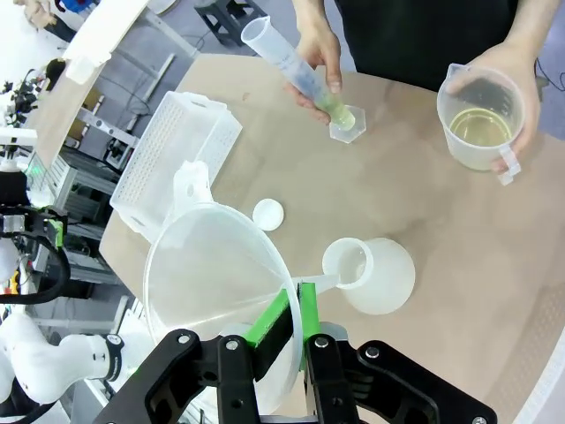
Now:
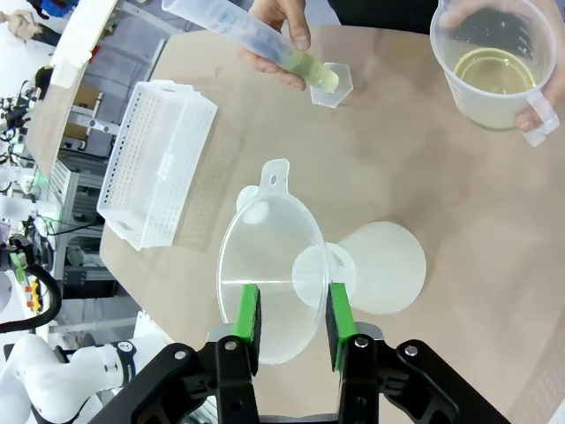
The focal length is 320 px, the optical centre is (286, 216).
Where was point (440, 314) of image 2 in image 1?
[423, 317]
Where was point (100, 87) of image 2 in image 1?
[101, 90]
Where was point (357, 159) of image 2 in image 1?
[363, 186]
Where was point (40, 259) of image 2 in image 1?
[24, 248]
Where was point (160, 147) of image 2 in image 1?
[179, 155]
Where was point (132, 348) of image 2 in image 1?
[121, 342]
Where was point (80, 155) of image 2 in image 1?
[76, 153]
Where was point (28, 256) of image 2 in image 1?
[64, 225]
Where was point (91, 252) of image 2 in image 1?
[73, 250]
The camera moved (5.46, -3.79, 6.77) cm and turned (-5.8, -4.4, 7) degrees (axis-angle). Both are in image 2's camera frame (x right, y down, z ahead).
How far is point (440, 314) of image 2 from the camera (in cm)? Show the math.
In image 1: (423, 317)
Lens distortion: too large to triangulate
Depth by eye ≈ 31.2 cm
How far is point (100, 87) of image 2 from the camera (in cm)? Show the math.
In image 1: (101, 90)
Lens distortion: too large to triangulate
Depth by eye ≈ 301.9 cm
